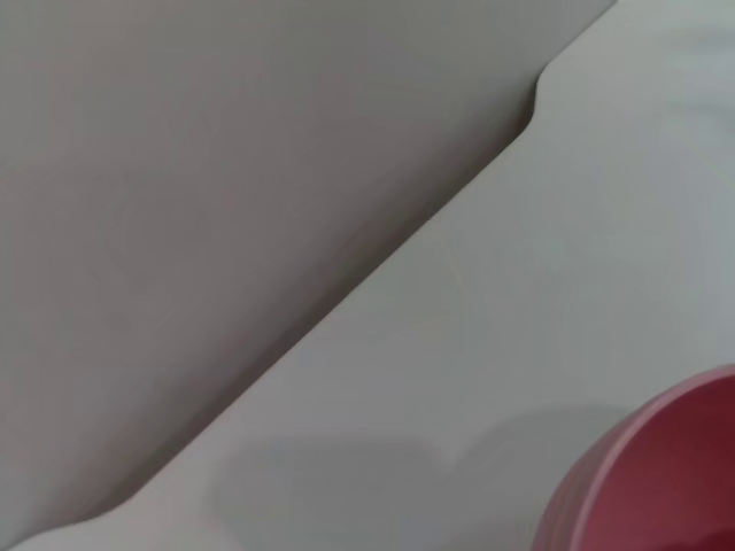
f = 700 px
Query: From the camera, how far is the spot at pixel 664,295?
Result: That's 341 millimeters.
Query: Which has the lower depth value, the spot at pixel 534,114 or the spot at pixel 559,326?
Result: The spot at pixel 559,326 sits closer.
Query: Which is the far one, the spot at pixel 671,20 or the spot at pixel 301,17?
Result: That's the spot at pixel 671,20.
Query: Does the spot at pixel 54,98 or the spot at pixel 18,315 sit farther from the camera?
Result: Probably the spot at pixel 18,315.
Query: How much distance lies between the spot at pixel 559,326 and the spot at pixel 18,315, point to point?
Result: approx 235 millimeters
